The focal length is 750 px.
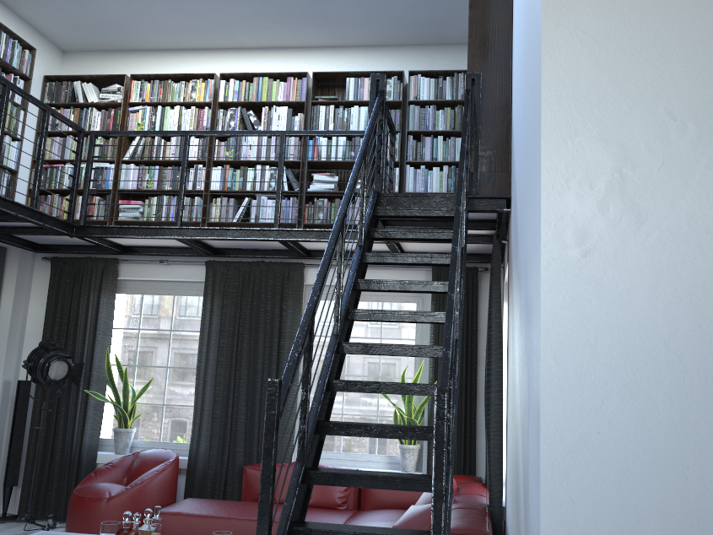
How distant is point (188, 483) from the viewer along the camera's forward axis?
6701 mm

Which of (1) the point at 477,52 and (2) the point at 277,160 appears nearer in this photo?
(1) the point at 477,52

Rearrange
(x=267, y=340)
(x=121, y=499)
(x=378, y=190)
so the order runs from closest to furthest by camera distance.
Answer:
(x=378, y=190) → (x=121, y=499) → (x=267, y=340)

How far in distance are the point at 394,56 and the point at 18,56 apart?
336 cm

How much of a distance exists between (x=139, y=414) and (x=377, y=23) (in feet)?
13.7

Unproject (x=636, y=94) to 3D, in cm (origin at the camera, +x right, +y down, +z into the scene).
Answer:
(78, -48, 203)

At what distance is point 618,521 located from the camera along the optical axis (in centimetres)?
188

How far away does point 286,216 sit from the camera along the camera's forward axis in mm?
6732

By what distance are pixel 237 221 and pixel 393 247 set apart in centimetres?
158

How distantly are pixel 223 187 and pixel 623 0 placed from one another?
5.19 metres

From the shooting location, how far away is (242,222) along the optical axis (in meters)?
6.77

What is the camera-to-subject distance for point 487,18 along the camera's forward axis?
4.88m

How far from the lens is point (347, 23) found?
669cm

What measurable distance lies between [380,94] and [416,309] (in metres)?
2.54

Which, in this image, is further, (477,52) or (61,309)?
(61,309)

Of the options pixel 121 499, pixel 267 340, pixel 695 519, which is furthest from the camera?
pixel 267 340

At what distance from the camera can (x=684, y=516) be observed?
1857mm

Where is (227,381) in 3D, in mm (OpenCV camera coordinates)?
(-1152, 1018, 6789)

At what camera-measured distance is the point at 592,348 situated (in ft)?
6.41

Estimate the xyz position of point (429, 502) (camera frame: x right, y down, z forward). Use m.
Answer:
(0.50, 1.59, 5.16)

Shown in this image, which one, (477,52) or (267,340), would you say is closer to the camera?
(477,52)

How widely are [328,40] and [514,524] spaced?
16.5ft

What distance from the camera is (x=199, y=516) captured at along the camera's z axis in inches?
222
